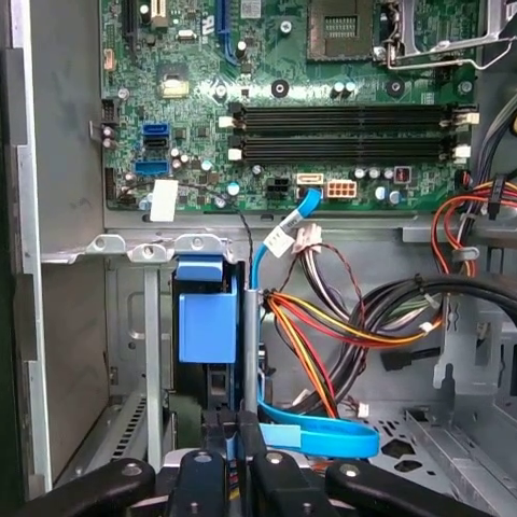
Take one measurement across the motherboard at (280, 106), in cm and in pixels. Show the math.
Physical size ≈ 23.6 cm
Endpoints: (102, 106), (472, 106)
Size in the image = 472 - 102 = 370 px
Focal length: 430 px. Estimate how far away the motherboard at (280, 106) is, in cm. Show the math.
Distance = focal length · physical size / size in the image = 430 · 23.6 / 370 = 27.4 cm
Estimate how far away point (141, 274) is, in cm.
31.4
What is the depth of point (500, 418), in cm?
24.6
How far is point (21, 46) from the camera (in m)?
0.141
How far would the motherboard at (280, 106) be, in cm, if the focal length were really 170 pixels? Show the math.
Distance = focal length · physical size / size in the image = 170 · 23.6 / 370 = 10.8 cm
